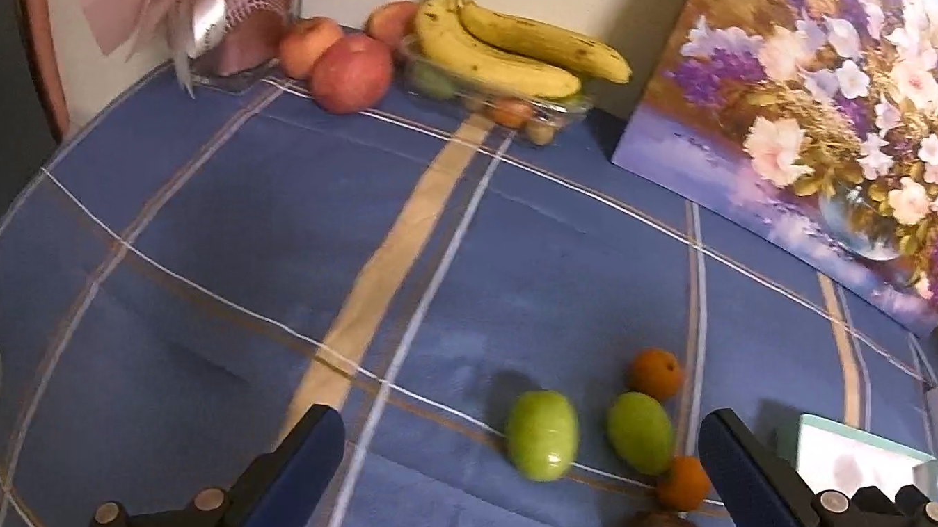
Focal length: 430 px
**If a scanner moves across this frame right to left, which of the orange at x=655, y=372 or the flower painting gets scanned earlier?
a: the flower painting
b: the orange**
a

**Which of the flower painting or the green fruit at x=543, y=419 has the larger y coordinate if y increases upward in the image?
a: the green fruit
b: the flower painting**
b

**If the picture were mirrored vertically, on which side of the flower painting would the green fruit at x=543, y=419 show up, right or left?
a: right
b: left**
b

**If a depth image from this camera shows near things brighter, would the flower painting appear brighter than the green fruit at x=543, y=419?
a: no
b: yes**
a

